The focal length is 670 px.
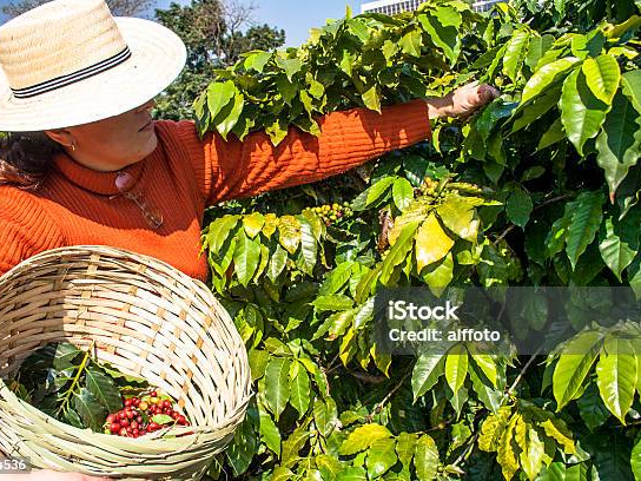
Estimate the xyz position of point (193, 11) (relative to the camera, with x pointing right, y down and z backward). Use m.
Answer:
(-3.26, -5.90, -17.11)

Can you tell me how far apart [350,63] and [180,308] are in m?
0.77

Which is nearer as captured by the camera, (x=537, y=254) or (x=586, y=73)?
(x=586, y=73)

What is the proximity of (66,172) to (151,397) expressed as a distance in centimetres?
63

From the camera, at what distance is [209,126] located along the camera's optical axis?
190cm

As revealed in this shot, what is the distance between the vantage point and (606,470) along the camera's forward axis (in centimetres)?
147

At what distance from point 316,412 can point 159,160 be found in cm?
85

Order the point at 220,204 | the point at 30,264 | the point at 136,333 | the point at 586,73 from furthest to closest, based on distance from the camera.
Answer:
the point at 220,204
the point at 136,333
the point at 30,264
the point at 586,73

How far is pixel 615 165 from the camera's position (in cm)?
109

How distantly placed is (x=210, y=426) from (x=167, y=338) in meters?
0.45

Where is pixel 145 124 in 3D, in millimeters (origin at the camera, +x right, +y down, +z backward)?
(-453, -301, -1719)

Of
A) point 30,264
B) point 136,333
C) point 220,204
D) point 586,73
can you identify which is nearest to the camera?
point 586,73

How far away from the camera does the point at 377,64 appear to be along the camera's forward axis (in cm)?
176

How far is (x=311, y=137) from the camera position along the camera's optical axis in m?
1.90

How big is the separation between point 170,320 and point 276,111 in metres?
0.65

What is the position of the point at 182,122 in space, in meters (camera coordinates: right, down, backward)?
(-0.42, -0.36, -2.00)

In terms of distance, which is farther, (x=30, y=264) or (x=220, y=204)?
(x=220, y=204)

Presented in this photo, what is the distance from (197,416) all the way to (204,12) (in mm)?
16836

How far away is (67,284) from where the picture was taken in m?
1.65

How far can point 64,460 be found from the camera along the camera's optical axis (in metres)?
1.22

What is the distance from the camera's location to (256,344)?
6.41ft

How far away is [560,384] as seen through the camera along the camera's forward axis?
1.29 m

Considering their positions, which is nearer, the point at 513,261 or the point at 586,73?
the point at 586,73
